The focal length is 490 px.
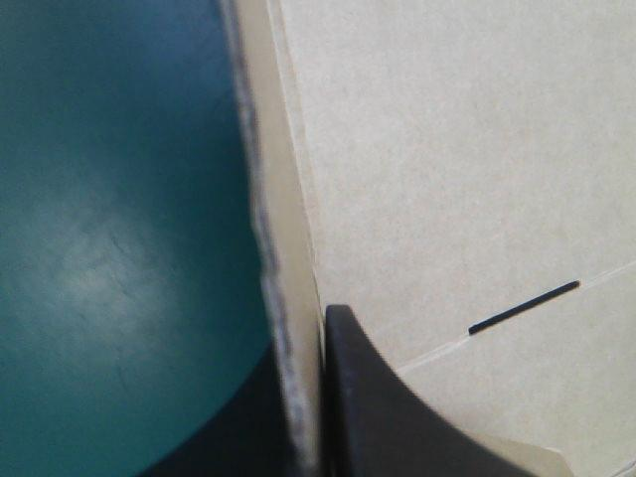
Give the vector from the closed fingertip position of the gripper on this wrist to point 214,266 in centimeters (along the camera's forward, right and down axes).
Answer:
(9.7, -4.6, -0.8)

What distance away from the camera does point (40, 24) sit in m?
0.190

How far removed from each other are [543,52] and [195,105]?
0.485 ft

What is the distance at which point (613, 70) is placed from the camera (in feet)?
0.705

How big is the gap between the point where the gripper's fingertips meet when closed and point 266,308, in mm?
107

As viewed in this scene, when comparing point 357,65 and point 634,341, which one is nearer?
point 357,65

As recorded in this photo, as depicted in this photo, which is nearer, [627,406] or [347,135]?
[347,135]

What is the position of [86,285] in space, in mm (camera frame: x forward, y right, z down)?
(214, -98, 31)

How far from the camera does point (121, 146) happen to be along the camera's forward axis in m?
0.203

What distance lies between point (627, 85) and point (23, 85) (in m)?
0.252

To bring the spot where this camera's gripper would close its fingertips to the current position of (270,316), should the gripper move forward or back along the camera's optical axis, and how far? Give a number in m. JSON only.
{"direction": "forward", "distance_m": 0.105}

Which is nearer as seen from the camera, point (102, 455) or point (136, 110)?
point (136, 110)

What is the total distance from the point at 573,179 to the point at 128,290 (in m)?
0.204

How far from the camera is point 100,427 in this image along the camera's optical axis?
9.02 inches

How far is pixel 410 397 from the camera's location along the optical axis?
77 millimetres

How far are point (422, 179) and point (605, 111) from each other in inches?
3.40

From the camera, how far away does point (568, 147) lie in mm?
219

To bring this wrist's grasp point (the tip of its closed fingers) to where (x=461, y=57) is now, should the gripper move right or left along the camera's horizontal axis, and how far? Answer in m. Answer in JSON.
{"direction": "right", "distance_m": 0.060}

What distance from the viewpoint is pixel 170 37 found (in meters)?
0.196

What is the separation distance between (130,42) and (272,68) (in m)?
0.056

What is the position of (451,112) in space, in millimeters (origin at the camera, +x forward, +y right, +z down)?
(210, 59, -43)

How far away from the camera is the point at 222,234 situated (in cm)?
21.5

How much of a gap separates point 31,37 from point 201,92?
6.6cm

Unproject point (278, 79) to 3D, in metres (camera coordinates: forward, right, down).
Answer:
(0.204, -0.015, -0.056)

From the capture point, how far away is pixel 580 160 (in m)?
0.221
